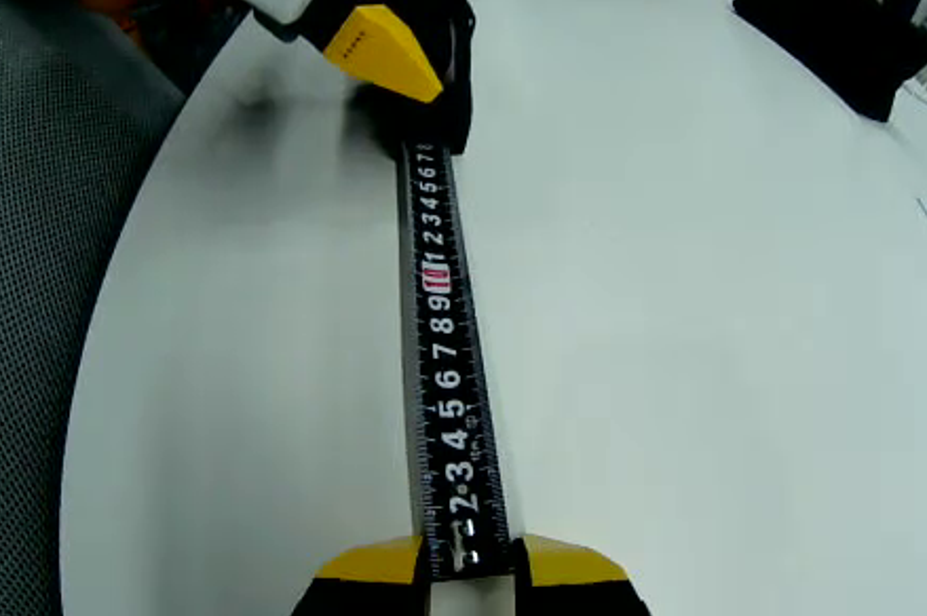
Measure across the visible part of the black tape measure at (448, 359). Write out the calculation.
Real size ≈ 2.4 cm
Opposite edges: (406, 366), (479, 355)
Apparent size = √((479 − 406)² + (366 − 355)²) = 74 px
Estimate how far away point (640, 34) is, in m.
0.295
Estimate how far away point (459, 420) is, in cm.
13.3
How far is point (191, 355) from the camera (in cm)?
15.8
